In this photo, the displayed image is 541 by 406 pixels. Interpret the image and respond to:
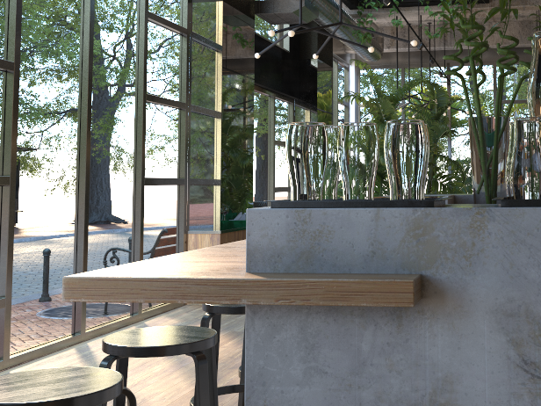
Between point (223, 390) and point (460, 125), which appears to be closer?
point (223, 390)

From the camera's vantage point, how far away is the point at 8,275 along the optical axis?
5.93 metres

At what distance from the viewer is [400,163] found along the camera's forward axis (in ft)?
5.97

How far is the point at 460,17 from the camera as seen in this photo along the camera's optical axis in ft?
12.5

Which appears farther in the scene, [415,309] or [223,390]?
[223,390]

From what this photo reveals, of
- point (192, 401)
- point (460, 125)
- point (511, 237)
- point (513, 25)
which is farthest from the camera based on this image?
point (460, 125)

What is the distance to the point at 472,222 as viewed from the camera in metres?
1.75

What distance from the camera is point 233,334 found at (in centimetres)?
693

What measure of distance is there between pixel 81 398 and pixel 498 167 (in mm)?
2106

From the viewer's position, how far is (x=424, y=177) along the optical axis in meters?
1.95

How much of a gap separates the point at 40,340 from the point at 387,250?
5.11m

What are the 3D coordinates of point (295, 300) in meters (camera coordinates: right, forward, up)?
(0.06, 1.76, -0.21)

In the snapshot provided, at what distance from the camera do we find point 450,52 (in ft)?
51.5

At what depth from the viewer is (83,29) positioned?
6805mm

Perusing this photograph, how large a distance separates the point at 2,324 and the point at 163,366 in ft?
3.78

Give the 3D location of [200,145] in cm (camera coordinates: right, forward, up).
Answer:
(-75, 866, 63)

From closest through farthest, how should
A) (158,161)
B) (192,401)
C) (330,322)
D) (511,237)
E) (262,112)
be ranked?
1. (511,237)
2. (330,322)
3. (192,401)
4. (158,161)
5. (262,112)

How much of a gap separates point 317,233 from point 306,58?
1081 centimetres

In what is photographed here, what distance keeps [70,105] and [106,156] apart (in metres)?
0.71

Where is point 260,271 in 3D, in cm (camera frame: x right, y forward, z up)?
(-2, 191, -16)

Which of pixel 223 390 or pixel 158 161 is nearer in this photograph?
pixel 223 390

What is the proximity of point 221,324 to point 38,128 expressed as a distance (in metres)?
2.43

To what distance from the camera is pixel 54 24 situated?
21.0ft
